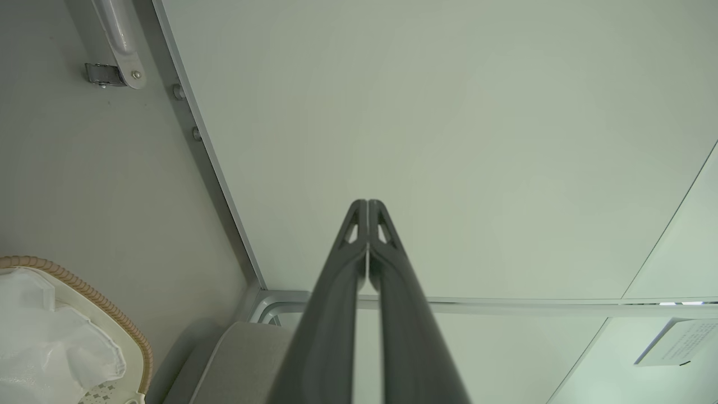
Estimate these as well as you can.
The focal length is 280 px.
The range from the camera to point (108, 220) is 18.9 inches.
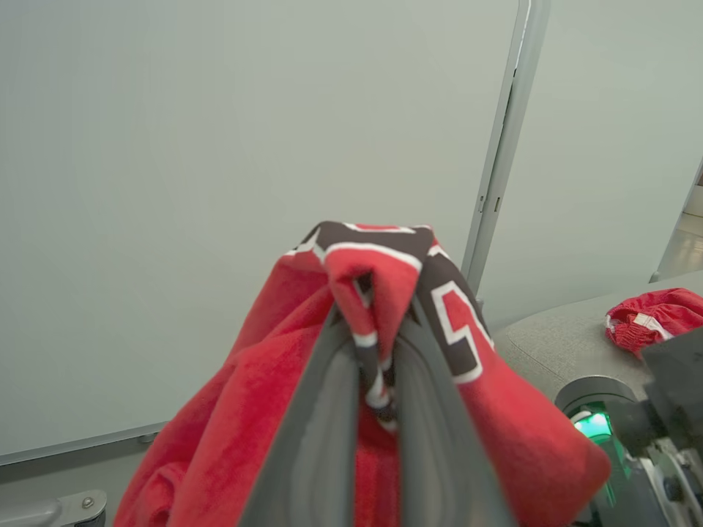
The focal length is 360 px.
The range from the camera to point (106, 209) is 19.0 inches.
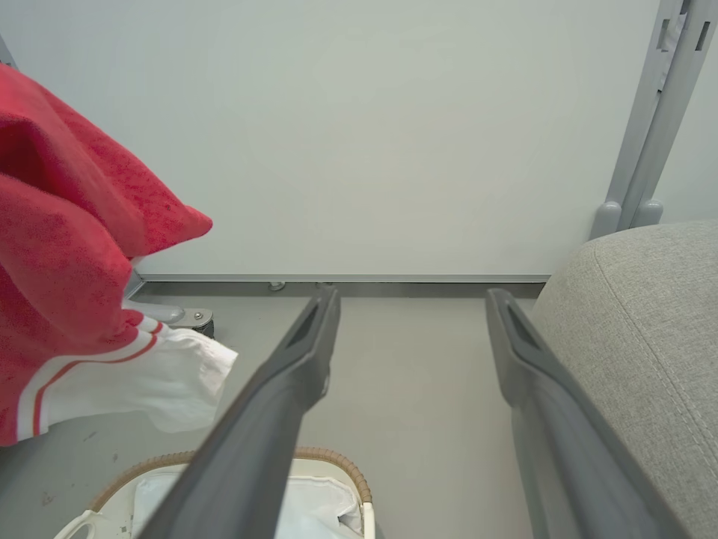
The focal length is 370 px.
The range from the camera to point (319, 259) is 29.6 inches.
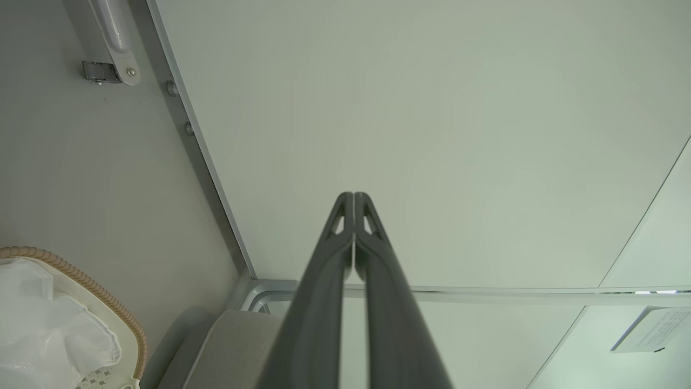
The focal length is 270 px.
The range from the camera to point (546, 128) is 21.4 inches.
